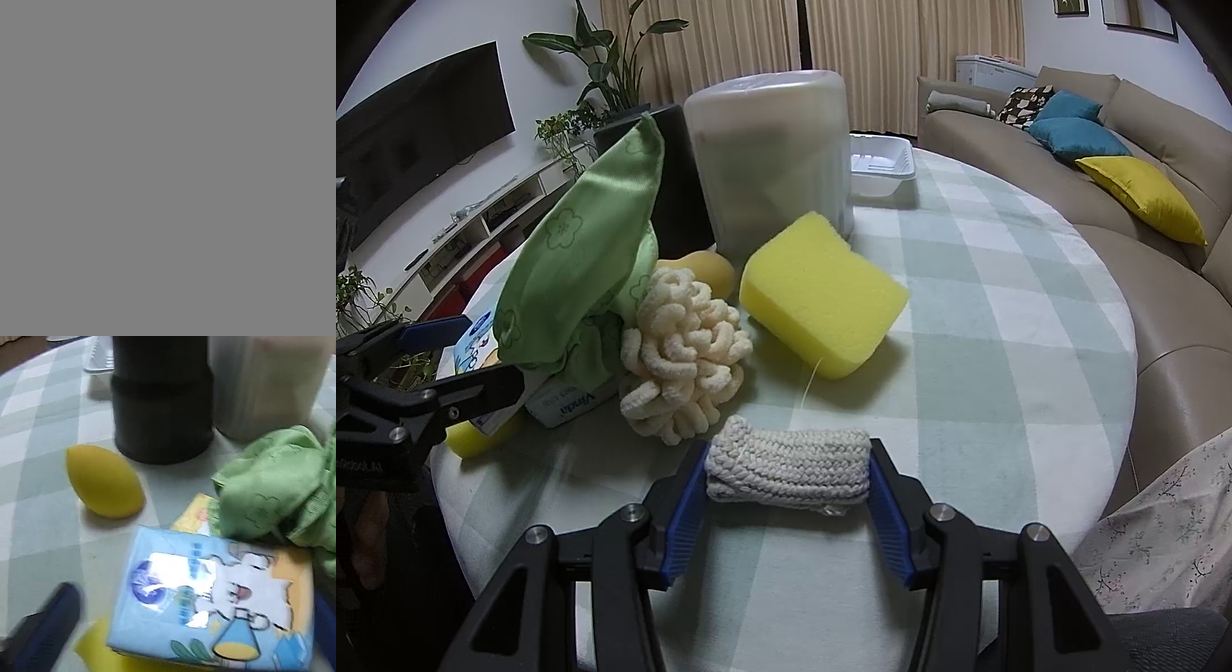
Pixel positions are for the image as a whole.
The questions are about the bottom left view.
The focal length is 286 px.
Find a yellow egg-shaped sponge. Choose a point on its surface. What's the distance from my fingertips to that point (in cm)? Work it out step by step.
Where the fingertips would meet: pixel (190, 581), depth ≈ 13.1 cm
Yellow egg-shaped sponge: pixel (104, 482), depth ≈ 16.1 cm
Ahead = object depth - fingertip depth = 16.1 - 13.1 = 3.0 cm
Right of the fingertips ≈ -5.1 cm
Down from the fingertips ≈ -4.9 cm
Distance = √(ahead² + right² + down²) = √(3.0² + (-5.1)² + (-4.9)²) = 7.7 cm
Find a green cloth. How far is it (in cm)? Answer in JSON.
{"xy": [323, 498], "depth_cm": 9.5}
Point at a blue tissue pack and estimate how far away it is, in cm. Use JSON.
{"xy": [217, 605], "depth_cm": 9.5}
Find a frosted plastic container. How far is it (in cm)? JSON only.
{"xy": [268, 360], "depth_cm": 17.5}
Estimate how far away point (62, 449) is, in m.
0.228
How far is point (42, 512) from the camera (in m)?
0.183
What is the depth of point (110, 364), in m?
0.343
